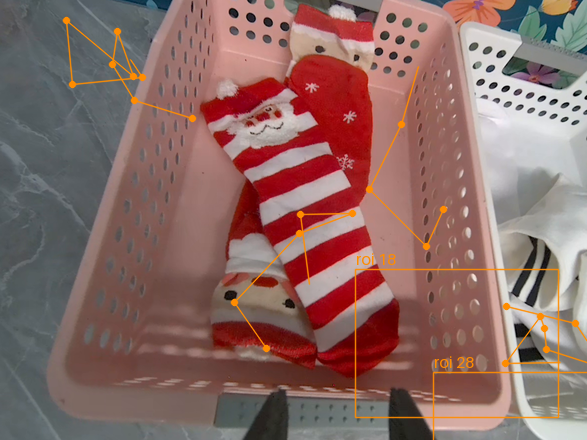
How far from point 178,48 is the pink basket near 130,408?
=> about 0.202m
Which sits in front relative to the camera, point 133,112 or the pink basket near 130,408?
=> the pink basket near 130,408
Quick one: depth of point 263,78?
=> about 0.321m
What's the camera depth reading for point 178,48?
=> about 0.239m
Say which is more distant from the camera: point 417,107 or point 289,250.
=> point 417,107
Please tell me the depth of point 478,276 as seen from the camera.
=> about 0.188m
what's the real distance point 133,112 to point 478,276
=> about 0.215m
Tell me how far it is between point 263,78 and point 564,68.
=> about 0.291m
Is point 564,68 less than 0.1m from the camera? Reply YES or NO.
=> NO
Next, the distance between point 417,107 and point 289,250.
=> about 0.189m
